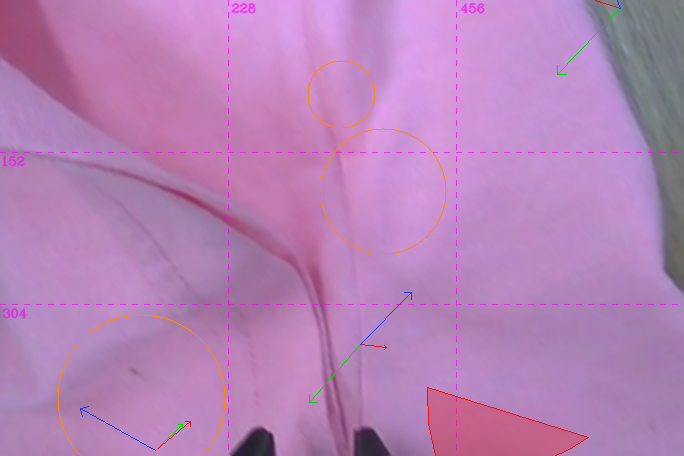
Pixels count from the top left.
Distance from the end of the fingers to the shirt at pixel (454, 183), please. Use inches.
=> 2.5
